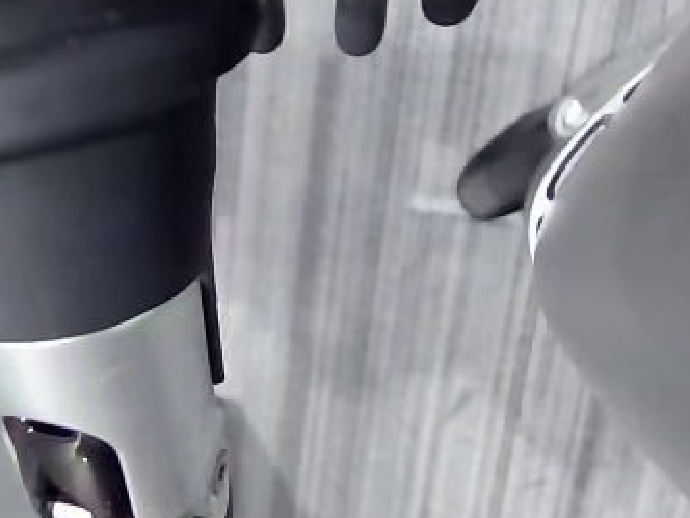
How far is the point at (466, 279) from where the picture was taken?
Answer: 63.5 cm.
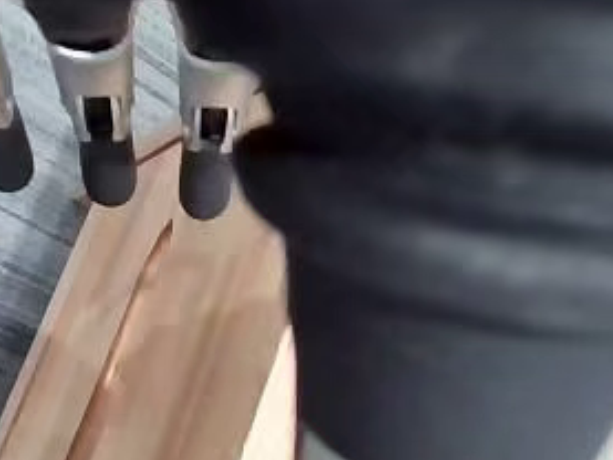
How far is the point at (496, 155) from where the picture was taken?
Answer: 5.2 cm.
